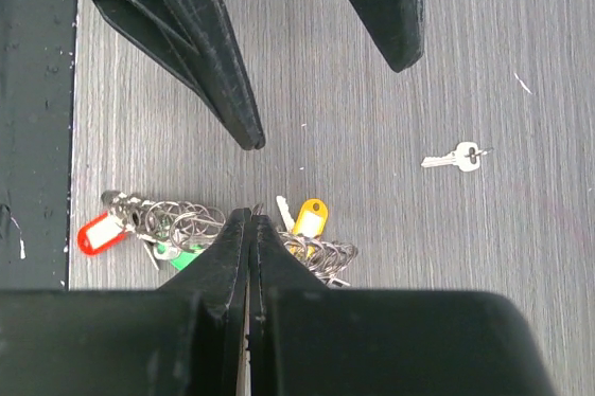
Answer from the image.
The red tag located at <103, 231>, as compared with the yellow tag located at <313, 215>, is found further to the left in the image.
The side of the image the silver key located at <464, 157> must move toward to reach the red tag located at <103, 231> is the left.
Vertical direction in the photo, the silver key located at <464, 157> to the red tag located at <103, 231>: down.
